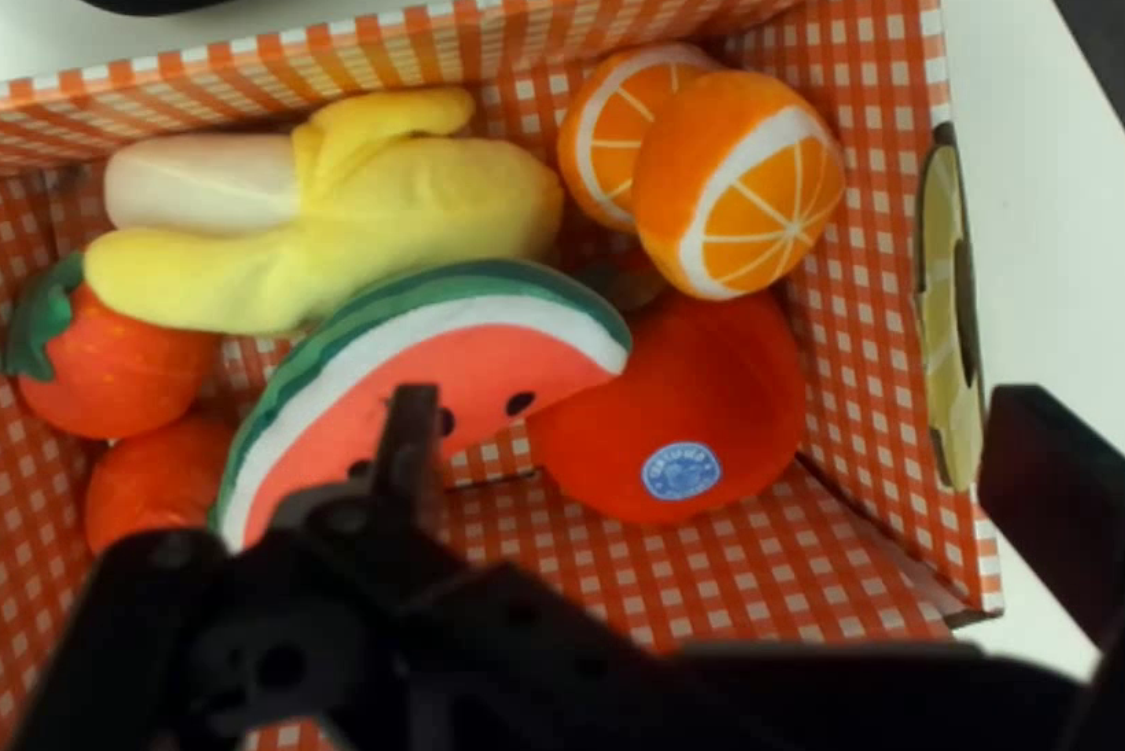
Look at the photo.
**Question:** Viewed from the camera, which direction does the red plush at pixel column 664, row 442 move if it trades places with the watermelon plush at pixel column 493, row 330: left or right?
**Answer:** Left.

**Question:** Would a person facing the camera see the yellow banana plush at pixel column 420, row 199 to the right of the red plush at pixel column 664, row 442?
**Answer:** Yes.

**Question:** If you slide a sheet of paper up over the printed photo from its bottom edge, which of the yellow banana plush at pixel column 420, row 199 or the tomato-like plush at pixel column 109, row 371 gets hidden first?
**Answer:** The tomato-like plush.

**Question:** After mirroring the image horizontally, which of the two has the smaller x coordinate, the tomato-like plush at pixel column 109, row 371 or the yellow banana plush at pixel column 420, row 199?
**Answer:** The yellow banana plush.

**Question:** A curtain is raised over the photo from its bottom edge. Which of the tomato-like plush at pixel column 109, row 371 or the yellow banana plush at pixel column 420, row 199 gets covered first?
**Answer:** The tomato-like plush.

